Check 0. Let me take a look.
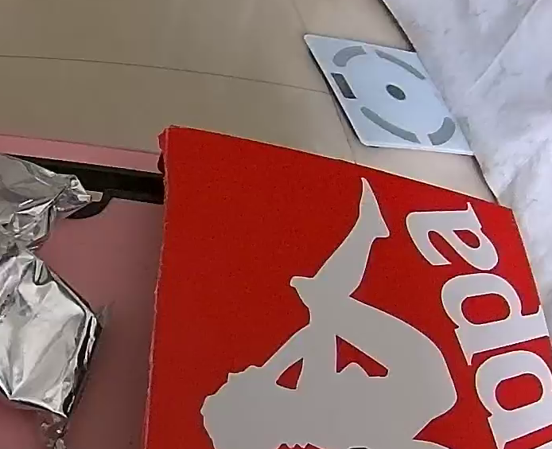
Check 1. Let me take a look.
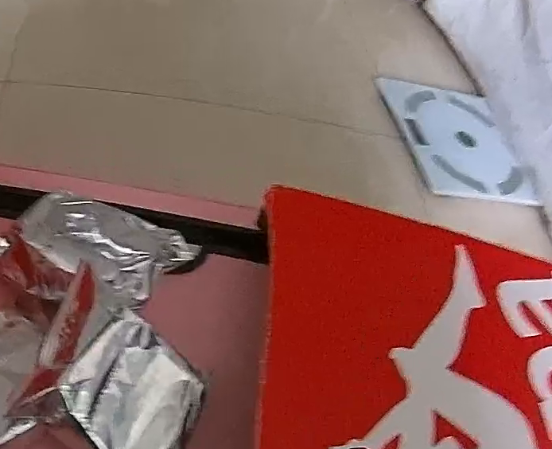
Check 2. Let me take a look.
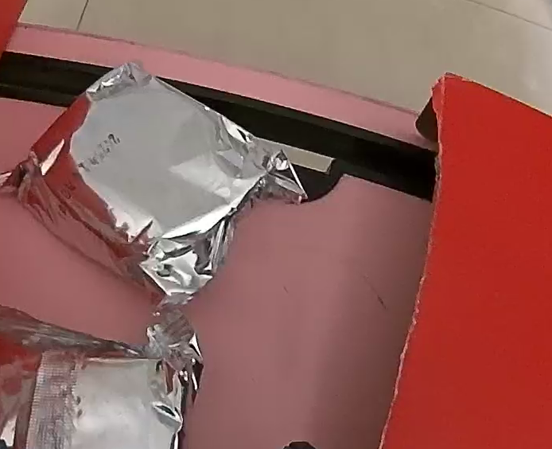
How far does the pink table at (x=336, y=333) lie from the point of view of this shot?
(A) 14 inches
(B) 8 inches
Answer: (B)
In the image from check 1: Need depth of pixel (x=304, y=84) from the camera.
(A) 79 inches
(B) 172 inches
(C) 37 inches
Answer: (C)
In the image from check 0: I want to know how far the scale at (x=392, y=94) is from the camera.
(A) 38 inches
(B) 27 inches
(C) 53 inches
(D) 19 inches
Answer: (A)
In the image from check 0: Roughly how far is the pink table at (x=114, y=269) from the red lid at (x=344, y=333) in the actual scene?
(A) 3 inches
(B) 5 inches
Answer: (B)
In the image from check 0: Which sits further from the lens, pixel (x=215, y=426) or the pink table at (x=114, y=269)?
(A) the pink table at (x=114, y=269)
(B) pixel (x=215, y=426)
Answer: (A)
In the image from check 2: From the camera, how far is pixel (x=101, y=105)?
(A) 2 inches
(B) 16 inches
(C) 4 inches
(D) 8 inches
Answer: (D)
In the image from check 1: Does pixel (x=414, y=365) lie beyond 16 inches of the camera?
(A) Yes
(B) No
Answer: (B)
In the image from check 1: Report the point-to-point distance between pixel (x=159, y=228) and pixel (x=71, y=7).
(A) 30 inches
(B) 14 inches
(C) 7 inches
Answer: (A)
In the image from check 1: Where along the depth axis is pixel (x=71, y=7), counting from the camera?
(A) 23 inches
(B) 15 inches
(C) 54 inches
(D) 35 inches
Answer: (D)
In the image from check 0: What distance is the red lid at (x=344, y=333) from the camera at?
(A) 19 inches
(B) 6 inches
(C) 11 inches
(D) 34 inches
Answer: (C)
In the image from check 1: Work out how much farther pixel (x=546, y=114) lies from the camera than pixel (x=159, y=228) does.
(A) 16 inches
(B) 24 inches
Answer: (B)
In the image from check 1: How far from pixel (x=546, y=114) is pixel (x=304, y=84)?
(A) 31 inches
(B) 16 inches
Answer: (B)
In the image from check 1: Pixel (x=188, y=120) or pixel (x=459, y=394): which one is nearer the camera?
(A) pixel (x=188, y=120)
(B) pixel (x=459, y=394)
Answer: (B)
